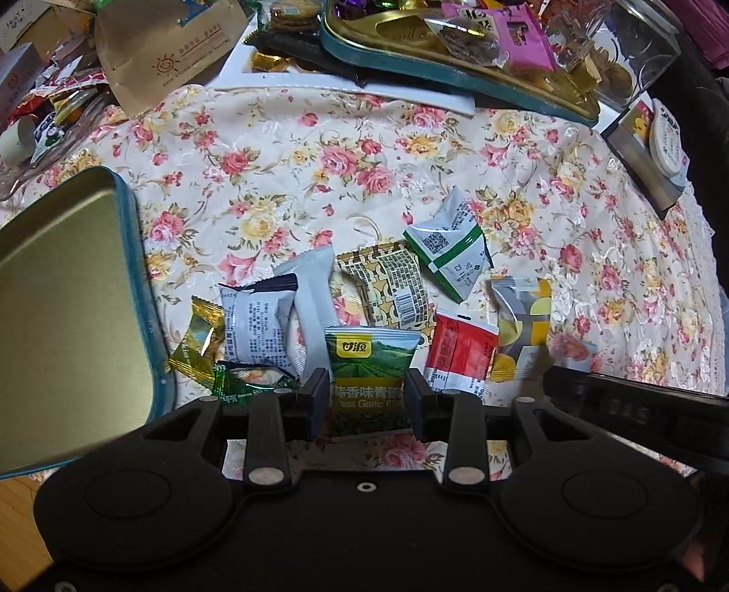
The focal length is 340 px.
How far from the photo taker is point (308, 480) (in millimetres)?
60

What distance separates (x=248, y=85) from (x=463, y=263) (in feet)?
0.716

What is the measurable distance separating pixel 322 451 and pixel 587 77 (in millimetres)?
409

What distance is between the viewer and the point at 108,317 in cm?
18.7

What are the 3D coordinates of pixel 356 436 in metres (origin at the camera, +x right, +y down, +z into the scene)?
(-0.007, 0.084, 0.194)

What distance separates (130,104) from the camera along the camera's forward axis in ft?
0.684

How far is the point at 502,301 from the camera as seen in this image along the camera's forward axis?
0.696 feet

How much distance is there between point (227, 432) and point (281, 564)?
0.058 meters

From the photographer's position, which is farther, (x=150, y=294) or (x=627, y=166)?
(x=627, y=166)

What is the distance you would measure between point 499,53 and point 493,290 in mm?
180

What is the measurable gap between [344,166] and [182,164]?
0.127m

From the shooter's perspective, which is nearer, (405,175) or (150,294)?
(150,294)

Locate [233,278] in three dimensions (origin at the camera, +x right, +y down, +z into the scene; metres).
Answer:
(-0.087, -0.012, 0.207)

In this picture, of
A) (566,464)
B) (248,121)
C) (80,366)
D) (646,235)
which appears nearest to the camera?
(566,464)

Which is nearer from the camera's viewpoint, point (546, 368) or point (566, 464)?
point (566, 464)

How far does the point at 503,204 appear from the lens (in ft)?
0.785

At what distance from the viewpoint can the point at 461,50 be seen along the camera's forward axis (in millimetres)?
202

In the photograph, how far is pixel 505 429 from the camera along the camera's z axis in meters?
0.090

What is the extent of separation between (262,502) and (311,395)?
2.34 inches

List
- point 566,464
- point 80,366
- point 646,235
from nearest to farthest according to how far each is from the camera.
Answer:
point 566,464 → point 80,366 → point 646,235

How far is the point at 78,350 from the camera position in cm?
17.7

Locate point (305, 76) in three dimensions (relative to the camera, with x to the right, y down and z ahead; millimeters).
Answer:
(-52, -180, 232)

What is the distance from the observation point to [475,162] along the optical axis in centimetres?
25.0
